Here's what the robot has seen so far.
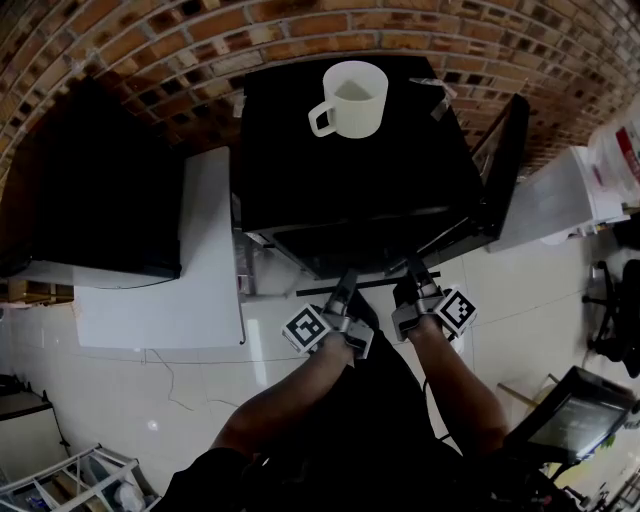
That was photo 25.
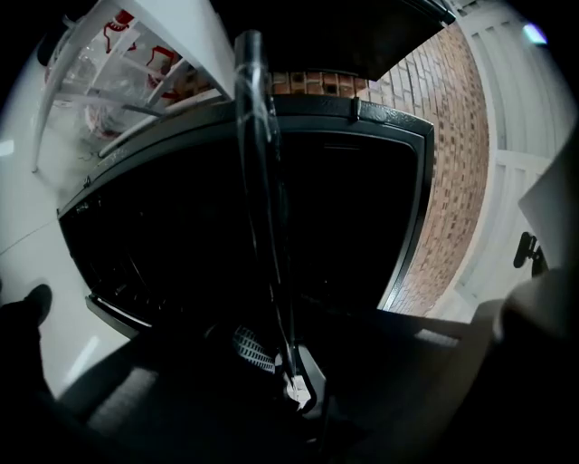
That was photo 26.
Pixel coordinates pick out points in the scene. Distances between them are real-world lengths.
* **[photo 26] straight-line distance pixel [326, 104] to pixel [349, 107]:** 21 mm
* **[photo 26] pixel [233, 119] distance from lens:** 99 mm
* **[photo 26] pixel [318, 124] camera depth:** 97 mm
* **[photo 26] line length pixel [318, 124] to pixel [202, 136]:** 102 mm
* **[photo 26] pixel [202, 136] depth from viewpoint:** 95 mm
